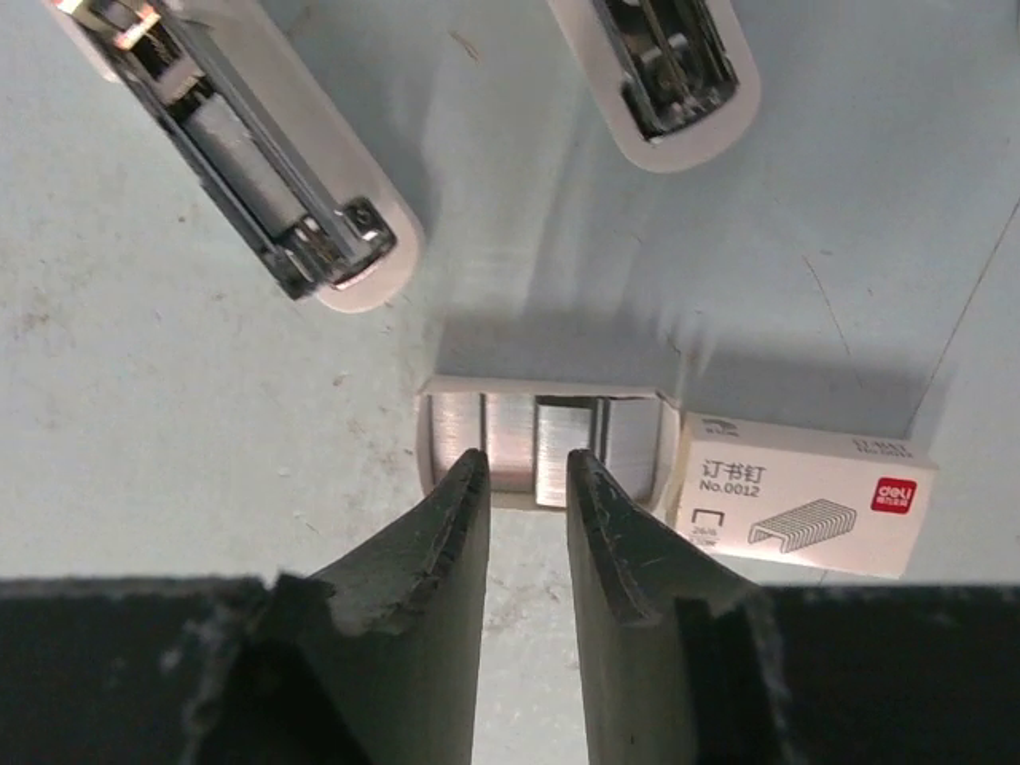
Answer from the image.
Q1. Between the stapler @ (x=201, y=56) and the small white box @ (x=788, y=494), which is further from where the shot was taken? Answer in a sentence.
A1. Of the small white box @ (x=788, y=494) and the stapler @ (x=201, y=56), the more remote from the camera is the small white box.

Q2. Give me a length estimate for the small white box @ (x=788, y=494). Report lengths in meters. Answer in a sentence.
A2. The longest side of the small white box @ (x=788, y=494) is approximately 0.056 m.

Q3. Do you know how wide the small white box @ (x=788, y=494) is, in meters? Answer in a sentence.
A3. To grasp the small white box @ (x=788, y=494), the gripper must open about 0.030 m.

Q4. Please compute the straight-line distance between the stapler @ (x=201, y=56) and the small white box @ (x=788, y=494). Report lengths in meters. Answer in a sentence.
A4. As the crow flies, the stapler @ (x=201, y=56) to the small white box @ (x=788, y=494) is 0.147 m.

